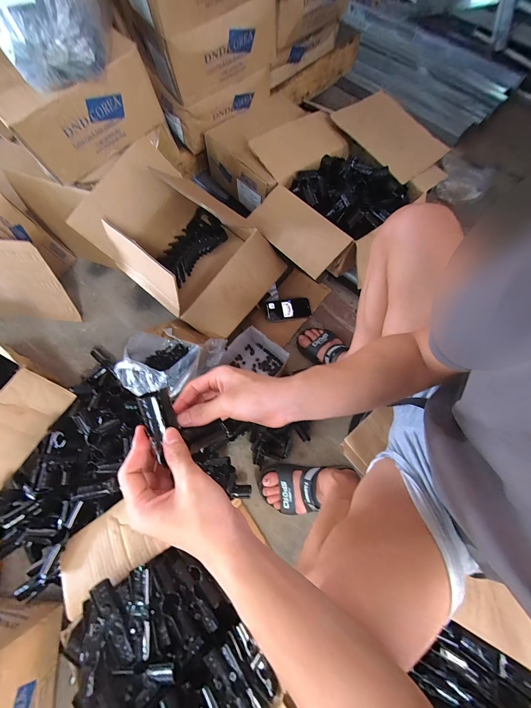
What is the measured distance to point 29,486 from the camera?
1.919 feet

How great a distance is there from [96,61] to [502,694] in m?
1.413

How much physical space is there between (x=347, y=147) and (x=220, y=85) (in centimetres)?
40.8

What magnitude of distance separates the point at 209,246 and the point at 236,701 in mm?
1017

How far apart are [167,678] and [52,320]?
36.51 inches

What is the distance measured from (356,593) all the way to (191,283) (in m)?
0.823

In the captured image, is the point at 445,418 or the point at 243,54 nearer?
the point at 445,418

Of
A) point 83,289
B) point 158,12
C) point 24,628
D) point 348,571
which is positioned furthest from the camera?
point 83,289

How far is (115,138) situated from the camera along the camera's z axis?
2.170ft

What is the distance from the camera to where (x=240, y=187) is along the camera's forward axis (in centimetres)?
81.8

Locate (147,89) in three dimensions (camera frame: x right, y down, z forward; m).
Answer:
(-0.291, -0.653, 0.652)

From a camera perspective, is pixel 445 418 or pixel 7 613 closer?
pixel 445 418

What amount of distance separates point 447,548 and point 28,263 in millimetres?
1055

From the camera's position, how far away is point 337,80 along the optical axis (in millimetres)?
1127

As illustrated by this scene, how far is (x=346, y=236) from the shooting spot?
2.133 feet

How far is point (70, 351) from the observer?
0.816 m

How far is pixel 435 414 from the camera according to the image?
1.278 feet

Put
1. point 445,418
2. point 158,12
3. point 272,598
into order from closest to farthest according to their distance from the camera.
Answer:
point 272,598, point 445,418, point 158,12

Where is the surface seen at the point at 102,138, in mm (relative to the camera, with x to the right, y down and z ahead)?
(-399, -527, 645)

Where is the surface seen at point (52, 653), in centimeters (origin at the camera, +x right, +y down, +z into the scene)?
(-43.8, 61.5, 54.2)

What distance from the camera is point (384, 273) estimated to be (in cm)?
46.1

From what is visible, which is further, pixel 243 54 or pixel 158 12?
pixel 243 54

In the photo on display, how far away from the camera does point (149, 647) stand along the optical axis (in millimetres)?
446
